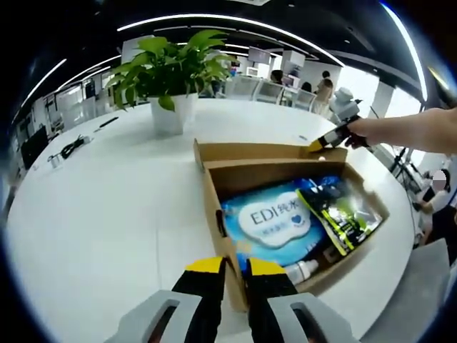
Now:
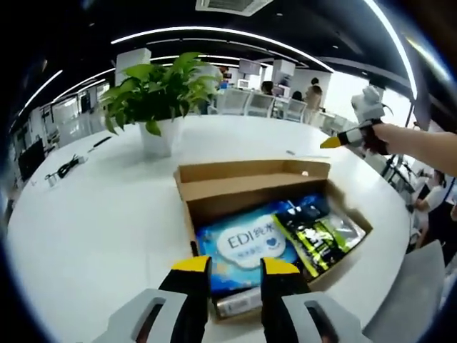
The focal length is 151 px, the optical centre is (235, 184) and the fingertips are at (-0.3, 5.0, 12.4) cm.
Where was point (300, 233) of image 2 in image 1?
[325, 211]
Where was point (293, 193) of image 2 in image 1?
[314, 172]
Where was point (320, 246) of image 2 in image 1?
[344, 226]
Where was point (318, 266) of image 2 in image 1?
[345, 245]
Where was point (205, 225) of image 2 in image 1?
[225, 199]
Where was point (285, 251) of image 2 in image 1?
[310, 229]
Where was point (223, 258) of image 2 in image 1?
[246, 235]
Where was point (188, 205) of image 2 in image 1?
[210, 174]
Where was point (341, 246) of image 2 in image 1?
[363, 228]
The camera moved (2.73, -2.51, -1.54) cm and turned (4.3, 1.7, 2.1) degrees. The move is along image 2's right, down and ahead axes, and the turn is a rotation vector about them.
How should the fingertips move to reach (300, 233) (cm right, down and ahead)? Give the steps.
In image 1: (325, 211)
Lens distortion: too large to triangulate
Depth by eye ≈ 20.2 cm
Right of the camera ≈ 9.6 cm
Down from the camera ≈ 7.2 cm
From the fingertips = (right, down, depth) - fingertips = (9.6, 7.2, 20.2) - (-0.3, 5.0, 12.4) = (9.9, 2.2, 7.8) cm
Would the fingertips close on that exact spot? no
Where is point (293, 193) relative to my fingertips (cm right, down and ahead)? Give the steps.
In image 1: (314, 172)
Lens distortion: too large to triangulate
Depth by eye ≈ 26.9 cm
Right of the camera ≈ 10.9 cm
Down from the camera ≈ 1.6 cm
From the fingertips = (right, down, depth) - fingertips = (10.9, 1.6, 26.9) - (-0.3, 5.0, 12.4) = (11.2, -3.4, 14.5) cm
Would the fingertips close on that exact spot? no
